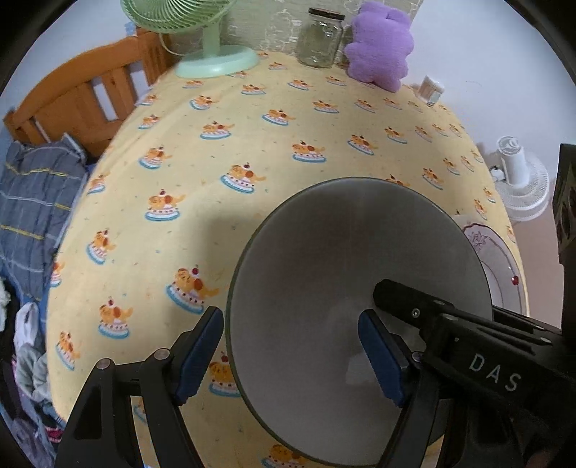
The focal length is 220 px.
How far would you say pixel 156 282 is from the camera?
0.160 meters

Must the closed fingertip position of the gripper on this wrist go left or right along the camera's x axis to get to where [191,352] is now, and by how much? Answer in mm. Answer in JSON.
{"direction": "left", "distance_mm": 38}

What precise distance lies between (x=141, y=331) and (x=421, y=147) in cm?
42.8

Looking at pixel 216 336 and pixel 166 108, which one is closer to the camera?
pixel 216 336

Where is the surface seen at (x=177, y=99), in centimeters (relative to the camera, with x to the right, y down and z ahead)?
(-17.4, -23.5, 24.8)

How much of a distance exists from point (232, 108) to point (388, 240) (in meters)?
0.266

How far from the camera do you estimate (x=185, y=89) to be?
26.0 cm

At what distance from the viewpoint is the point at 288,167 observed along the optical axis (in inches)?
8.65

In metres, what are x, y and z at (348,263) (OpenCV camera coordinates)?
(0.034, 0.007, 0.126)

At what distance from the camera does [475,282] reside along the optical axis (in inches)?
3.67

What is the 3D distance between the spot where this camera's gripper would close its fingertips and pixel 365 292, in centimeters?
4.8

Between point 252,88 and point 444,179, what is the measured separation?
12.88 inches

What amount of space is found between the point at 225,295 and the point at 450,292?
15.9 centimetres

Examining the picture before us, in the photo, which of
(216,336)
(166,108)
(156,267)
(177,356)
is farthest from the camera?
(166,108)

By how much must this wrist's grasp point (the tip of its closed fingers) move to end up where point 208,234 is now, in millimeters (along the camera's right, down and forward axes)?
(-70, -49, 51)

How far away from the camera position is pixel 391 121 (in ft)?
0.965

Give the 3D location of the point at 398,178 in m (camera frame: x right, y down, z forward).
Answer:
(0.134, -0.091, 0.241)

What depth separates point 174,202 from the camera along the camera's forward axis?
0.616 feet

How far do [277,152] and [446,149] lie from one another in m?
0.320

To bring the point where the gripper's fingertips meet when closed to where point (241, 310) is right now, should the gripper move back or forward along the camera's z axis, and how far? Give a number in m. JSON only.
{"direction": "back", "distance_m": 0.049}

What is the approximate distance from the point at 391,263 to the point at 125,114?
78.7 centimetres

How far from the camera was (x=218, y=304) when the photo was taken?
0.164m

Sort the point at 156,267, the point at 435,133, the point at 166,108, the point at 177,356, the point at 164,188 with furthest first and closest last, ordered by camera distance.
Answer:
the point at 435,133 → the point at 166,108 → the point at 164,188 → the point at 156,267 → the point at 177,356

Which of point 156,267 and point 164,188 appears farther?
point 164,188

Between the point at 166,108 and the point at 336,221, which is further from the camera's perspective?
the point at 166,108

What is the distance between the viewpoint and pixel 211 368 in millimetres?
145

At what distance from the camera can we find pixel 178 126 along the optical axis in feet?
0.739
